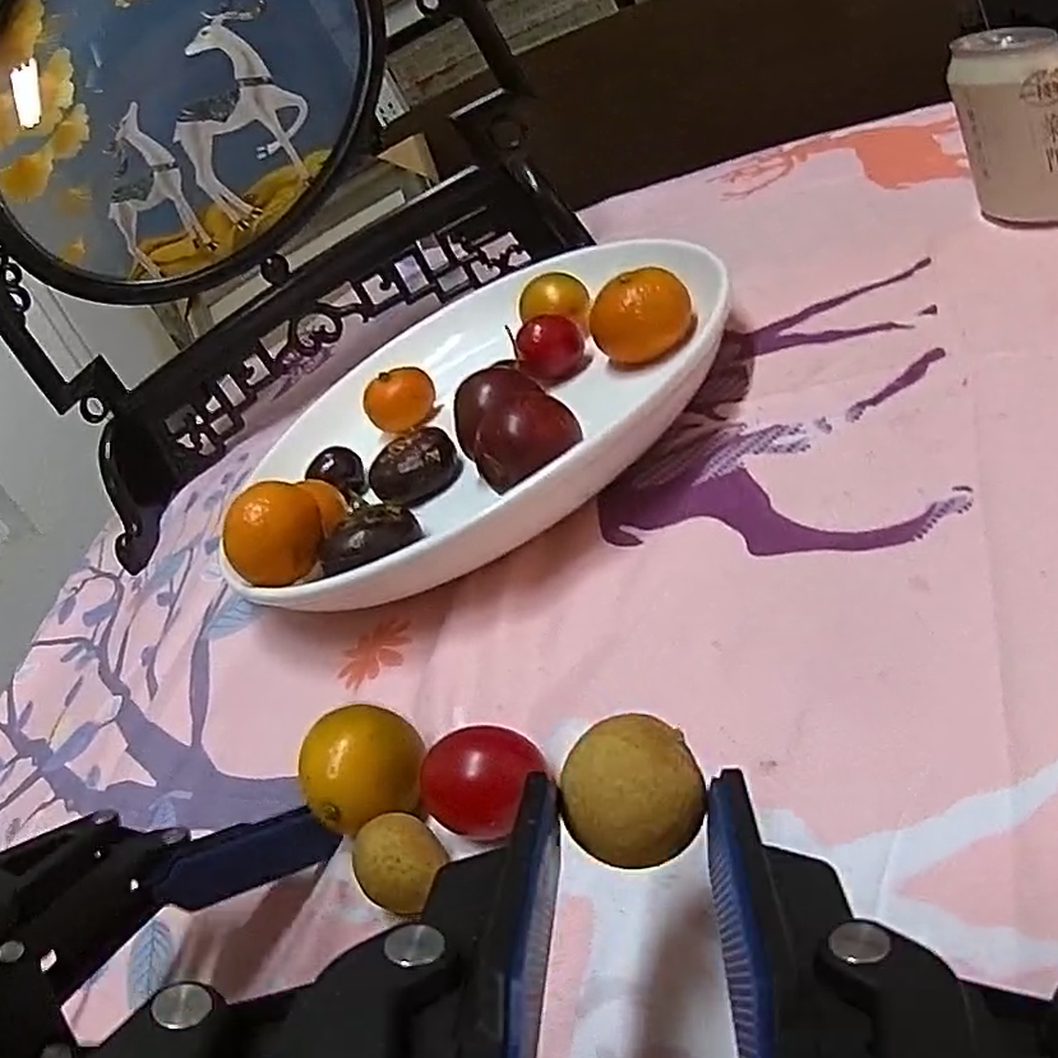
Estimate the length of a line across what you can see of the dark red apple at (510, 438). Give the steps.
Real span ≈ 3.7 cm
Edge pixels: (475, 462), (563, 404)
Apparent span = √((563 − 475)² + (462 − 404)²) = 105 px
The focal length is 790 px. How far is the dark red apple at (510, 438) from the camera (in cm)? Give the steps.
Depth = focal length × real span / apparent span = 790 × 3.7 / 105 = 27.8 cm
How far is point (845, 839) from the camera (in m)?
0.157
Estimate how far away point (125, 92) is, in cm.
34.5
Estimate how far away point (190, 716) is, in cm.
29.8
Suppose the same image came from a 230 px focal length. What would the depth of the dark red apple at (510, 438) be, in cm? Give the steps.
Depth = focal length × real span / apparent span = 230 × 3.7 / 105 = 8.1 cm
